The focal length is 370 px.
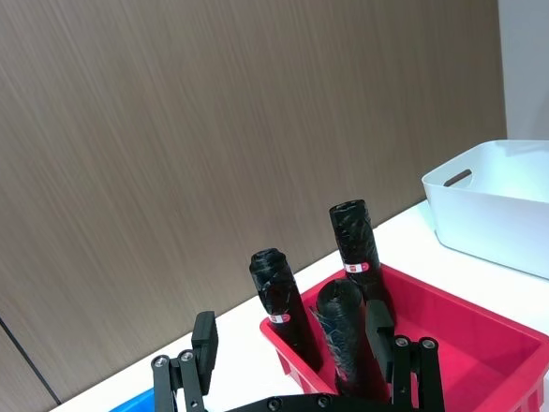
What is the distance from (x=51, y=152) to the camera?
0.453m

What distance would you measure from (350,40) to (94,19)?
388 millimetres

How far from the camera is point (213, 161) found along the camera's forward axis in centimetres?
54.8

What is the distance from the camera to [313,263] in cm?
66.6

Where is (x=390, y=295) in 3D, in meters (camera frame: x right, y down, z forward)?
(0.147, 0.113, 0.469)

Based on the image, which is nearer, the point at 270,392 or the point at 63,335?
the point at 270,392

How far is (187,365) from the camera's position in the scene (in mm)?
163

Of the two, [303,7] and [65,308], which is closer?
[65,308]

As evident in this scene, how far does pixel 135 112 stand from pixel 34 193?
0.160 m

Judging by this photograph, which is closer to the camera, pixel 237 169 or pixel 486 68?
pixel 237 169

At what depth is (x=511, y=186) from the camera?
24.86 inches

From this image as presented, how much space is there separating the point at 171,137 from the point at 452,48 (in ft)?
1.870

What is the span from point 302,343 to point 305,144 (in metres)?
0.322

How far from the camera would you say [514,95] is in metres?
0.780

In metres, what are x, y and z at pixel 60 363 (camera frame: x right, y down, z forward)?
(-0.292, 0.215, 0.506)

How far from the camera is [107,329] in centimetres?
52.6

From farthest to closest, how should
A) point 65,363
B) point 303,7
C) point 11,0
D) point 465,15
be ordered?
point 465,15 > point 303,7 > point 65,363 > point 11,0

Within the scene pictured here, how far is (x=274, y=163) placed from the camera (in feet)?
1.943

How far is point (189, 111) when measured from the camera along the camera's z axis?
0.518 metres

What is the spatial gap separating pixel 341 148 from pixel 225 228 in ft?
0.807

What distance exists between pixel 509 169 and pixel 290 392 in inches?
20.14

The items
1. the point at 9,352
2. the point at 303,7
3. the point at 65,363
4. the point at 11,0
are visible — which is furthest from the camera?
the point at 303,7

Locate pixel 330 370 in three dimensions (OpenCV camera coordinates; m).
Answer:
(0.065, 0.191, 0.432)
